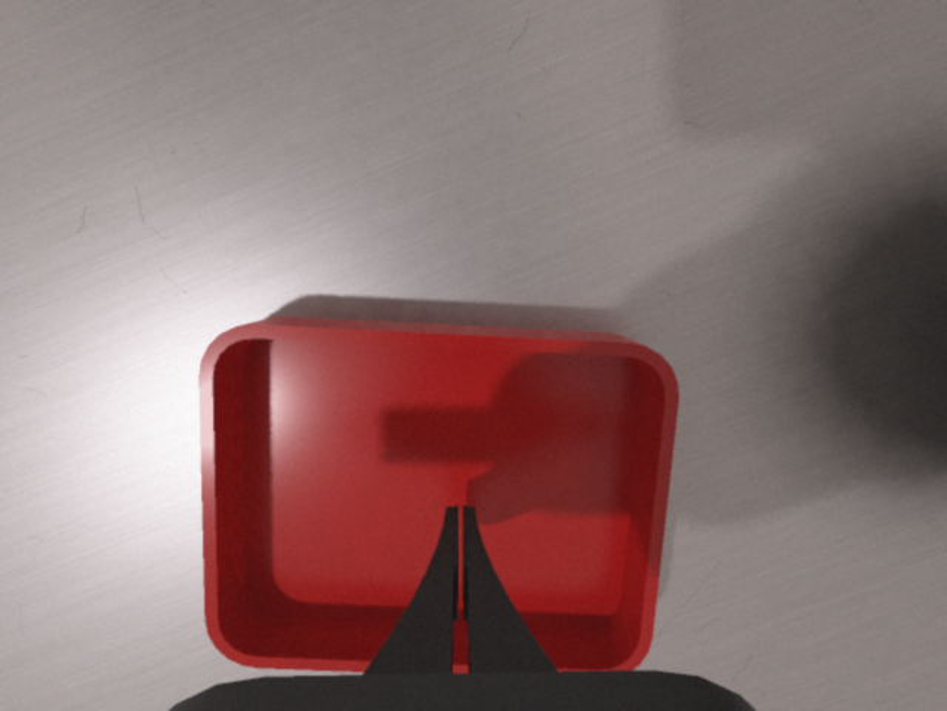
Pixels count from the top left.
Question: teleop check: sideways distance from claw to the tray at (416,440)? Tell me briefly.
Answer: About 1.1 cm left.

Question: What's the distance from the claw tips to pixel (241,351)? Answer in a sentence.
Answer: It measures 6.7 cm.

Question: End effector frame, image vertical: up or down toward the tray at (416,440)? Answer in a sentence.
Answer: Head up to aim at the tray at (416,440).

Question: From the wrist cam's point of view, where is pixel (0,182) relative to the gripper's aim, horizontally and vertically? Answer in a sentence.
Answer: You'd go 10.9 cm left and 8.2 cm up.

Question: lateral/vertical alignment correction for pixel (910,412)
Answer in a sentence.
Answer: Shift it 11.6 cm right and 2.5 cm up.

